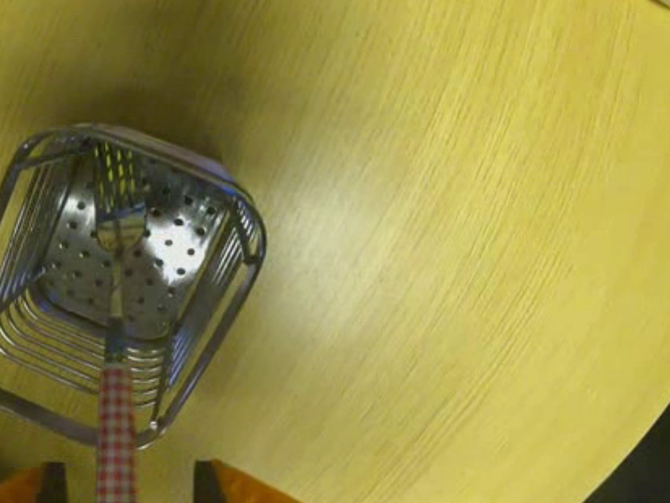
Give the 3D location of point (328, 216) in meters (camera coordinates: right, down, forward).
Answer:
(-0.003, -0.019, 0.252)

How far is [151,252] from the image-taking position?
0.233 metres

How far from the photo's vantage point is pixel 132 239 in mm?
223

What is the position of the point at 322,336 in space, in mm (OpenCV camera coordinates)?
(-5, 49, 270)

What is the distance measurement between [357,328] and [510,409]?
13.1 cm

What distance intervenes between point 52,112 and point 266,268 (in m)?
0.131

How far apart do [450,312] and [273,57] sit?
0.556 feet

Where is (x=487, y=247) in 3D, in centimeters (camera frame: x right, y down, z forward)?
(8.2, -0.3, 27.6)

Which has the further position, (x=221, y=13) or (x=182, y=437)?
(x=182, y=437)

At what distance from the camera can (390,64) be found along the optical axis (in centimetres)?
23.9

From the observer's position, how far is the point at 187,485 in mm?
283

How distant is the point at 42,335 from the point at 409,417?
21.2 centimetres

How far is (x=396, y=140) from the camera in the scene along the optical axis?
0.817 ft

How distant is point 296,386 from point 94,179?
0.523 feet

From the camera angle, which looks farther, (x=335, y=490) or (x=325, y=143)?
(x=335, y=490)

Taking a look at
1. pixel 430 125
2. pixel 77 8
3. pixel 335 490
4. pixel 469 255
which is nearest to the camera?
pixel 77 8

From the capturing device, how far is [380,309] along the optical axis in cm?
27.2

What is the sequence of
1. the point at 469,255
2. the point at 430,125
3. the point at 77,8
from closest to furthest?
the point at 77,8 → the point at 430,125 → the point at 469,255

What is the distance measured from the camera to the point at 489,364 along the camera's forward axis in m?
0.298

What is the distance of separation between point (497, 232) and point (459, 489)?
19.8 centimetres

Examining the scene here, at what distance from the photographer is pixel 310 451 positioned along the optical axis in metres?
0.292

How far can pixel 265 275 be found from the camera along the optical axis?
0.831 ft

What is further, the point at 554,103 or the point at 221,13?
the point at 554,103
